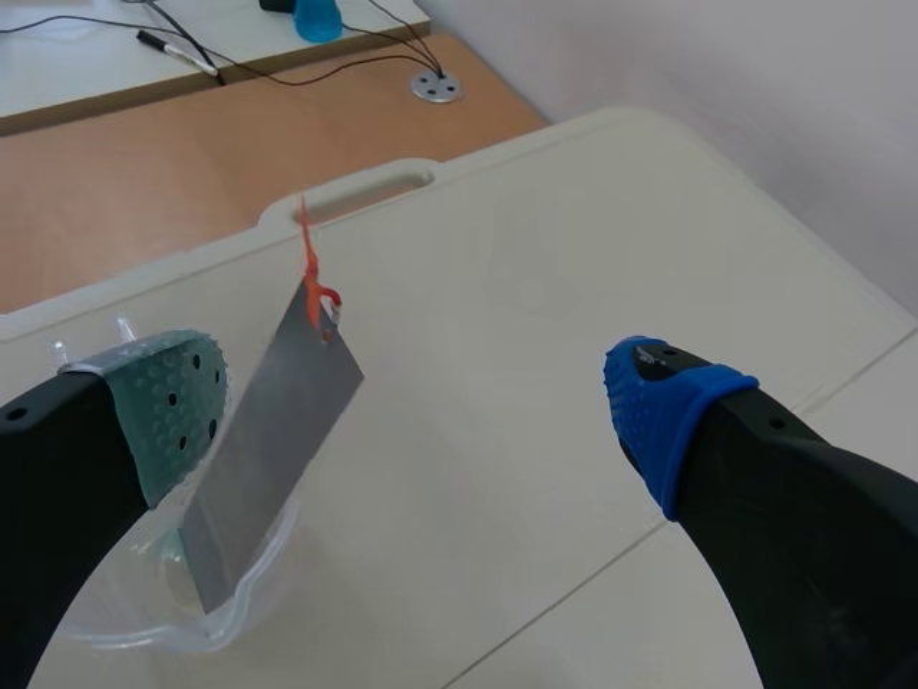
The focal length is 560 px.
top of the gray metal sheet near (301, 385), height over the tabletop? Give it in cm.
Measured up from the tabletop, the highest point of the gray metal sheet near (301, 385) is at 12.6 centimetres.
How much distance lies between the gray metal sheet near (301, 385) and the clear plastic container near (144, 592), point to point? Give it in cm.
From the gray metal sheet near (301, 385) to the clear plastic container near (144, 592) it is 14.1 centimetres.
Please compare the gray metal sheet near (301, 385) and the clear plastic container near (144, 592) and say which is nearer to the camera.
Of the gray metal sheet near (301, 385) and the clear plastic container near (144, 592), the shallower in depth is the gray metal sheet.
